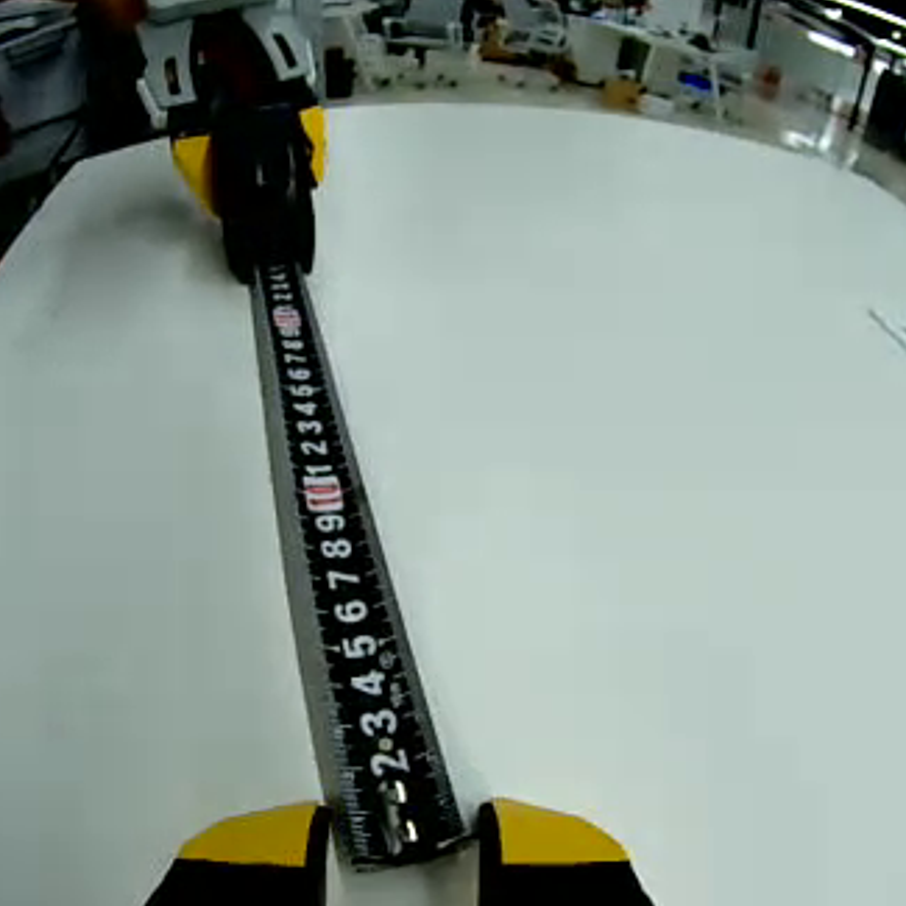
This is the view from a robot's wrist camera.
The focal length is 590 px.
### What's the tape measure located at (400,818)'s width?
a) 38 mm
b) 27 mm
b

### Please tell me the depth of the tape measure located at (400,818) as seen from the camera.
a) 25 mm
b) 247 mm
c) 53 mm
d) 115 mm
d

